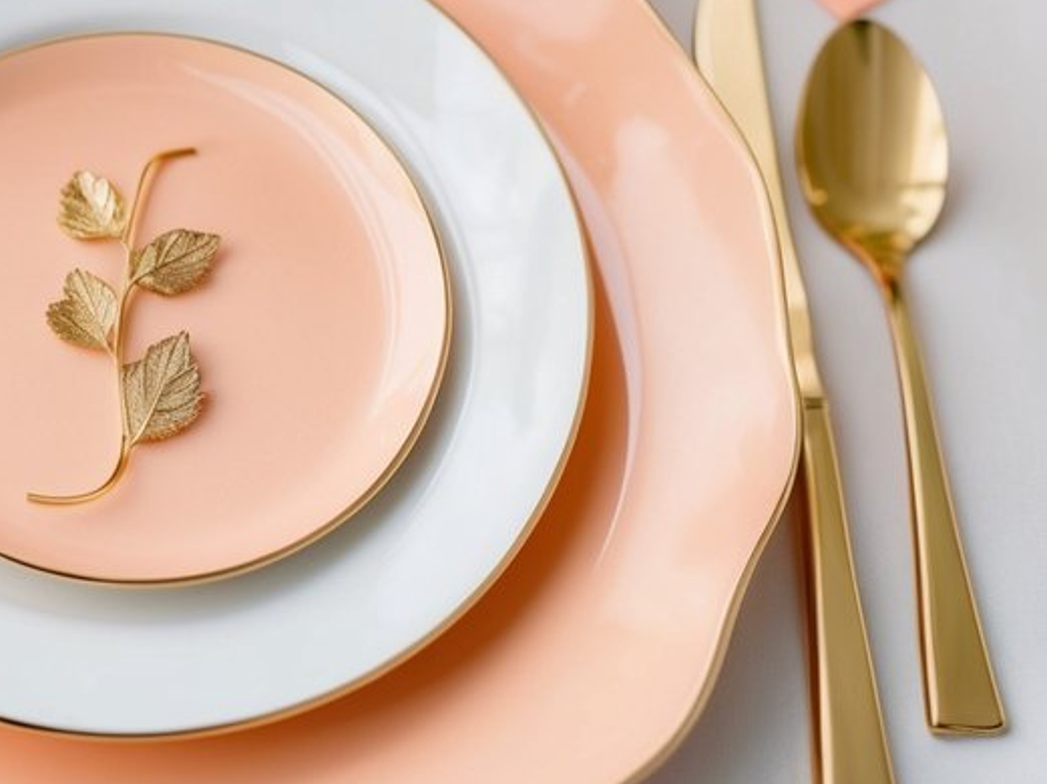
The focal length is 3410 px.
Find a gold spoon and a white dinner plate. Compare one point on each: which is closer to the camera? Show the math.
Gold spoon: at (881, 228), depth ≈ 87.4 cm
White dinner plate: at (85, 622), depth ≈ 76.7 cm
Depths: 76.7 < 87.4
Answer: white dinner plate
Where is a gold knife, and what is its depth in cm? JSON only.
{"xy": [820, 483], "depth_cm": 82.4}
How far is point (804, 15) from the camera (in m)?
0.923
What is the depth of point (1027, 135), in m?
0.899
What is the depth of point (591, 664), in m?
0.770
